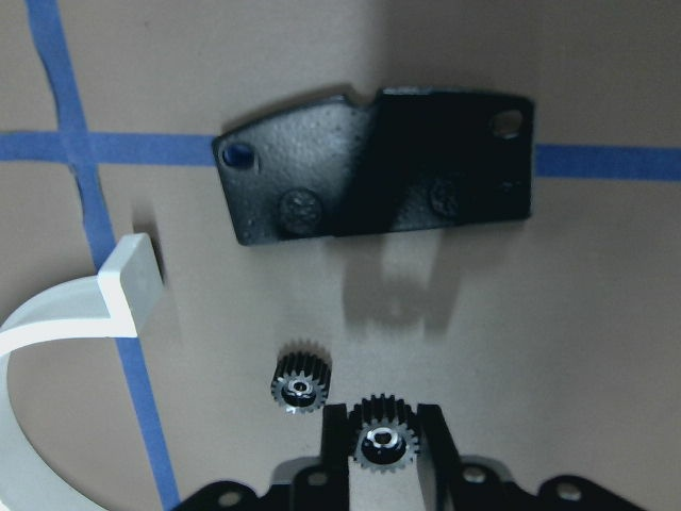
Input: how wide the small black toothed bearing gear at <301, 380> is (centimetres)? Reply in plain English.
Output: The width across the small black toothed bearing gear at <301, 380> works out to 2.1 centimetres.
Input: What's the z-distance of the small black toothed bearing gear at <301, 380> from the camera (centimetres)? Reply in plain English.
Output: From the viewpoint of this photo, the small black toothed bearing gear at <301, 380> is 18.3 centimetres away.
